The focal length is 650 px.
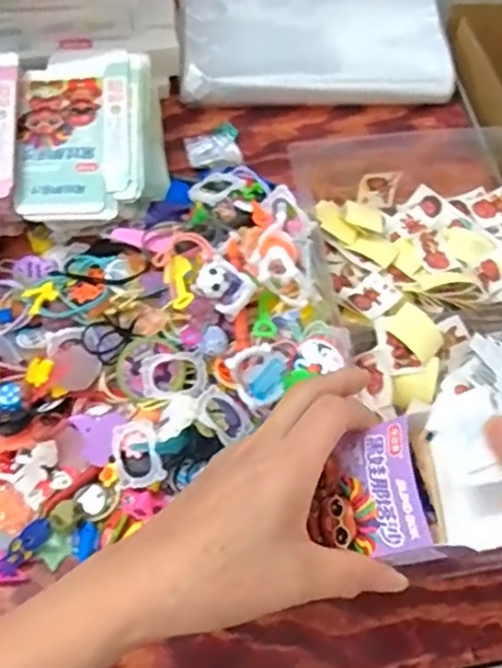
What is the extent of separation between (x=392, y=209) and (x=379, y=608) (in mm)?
313

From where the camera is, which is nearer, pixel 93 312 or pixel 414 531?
pixel 414 531

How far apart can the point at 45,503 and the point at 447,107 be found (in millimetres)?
492

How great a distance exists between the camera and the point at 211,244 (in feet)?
1.505

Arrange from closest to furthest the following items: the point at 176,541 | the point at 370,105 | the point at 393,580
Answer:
the point at 176,541
the point at 393,580
the point at 370,105

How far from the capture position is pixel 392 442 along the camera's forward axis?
32.0 cm

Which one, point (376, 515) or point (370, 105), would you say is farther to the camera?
point (370, 105)

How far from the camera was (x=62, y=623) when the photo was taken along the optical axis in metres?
0.268

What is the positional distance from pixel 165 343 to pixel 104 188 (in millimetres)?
134

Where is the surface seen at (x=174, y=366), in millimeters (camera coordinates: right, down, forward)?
(-52, 22, 441)

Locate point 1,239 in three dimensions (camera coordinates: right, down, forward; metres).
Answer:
(-0.196, -0.074, 0.510)

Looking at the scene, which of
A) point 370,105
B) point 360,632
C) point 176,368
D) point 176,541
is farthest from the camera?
point 370,105

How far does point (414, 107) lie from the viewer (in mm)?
613

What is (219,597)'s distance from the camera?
0.911 feet

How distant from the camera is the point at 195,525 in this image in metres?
0.288

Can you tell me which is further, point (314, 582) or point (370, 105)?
point (370, 105)

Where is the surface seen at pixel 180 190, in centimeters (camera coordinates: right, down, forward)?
(-5.7, -11.6, 52.4)

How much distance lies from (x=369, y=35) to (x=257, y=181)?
0.204 m

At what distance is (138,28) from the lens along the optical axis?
21.68 inches

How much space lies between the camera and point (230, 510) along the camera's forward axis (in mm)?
289

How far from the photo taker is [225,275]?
432 millimetres

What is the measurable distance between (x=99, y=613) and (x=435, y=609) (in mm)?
237
